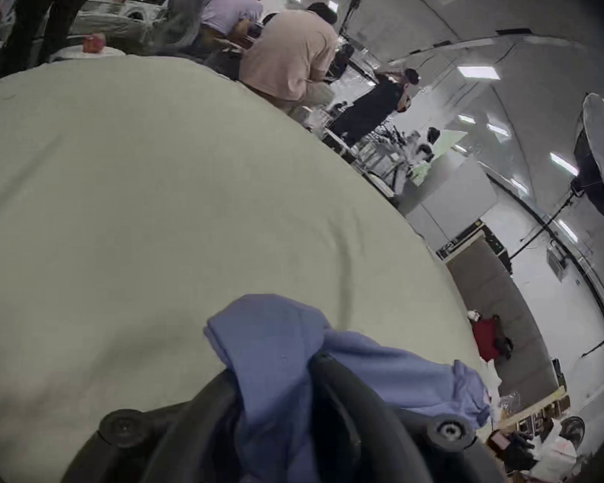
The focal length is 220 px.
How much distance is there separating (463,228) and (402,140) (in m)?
1.847

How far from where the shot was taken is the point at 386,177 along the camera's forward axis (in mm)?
3448

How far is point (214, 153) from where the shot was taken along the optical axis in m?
0.275

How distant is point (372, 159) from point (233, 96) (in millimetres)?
3754

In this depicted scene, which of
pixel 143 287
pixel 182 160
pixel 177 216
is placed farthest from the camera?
pixel 182 160

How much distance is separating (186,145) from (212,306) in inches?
8.82

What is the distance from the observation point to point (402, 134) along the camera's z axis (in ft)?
8.131

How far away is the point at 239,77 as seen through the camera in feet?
3.282

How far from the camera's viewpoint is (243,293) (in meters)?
0.167

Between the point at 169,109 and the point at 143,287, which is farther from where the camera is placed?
the point at 169,109

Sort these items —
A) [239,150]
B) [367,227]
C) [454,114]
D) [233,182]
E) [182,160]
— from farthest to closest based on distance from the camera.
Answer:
[454,114], [367,227], [239,150], [233,182], [182,160]

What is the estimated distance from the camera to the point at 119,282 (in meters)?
0.105

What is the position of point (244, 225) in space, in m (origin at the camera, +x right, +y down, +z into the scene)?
(-0.060, -0.017, 0.220)

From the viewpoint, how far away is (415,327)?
0.343 metres

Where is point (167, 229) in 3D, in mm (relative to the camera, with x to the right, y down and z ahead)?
(-109, -11, 155)

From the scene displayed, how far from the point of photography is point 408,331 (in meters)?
0.317

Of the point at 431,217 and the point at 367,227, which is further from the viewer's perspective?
the point at 431,217

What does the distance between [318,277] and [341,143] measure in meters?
1.962

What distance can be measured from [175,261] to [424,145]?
10.828 ft

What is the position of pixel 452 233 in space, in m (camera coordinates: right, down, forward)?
(2.579, -0.161, 3.139)

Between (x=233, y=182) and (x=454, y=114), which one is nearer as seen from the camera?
(x=233, y=182)

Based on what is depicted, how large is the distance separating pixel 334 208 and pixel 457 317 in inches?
28.51

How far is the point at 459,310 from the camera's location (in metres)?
0.795
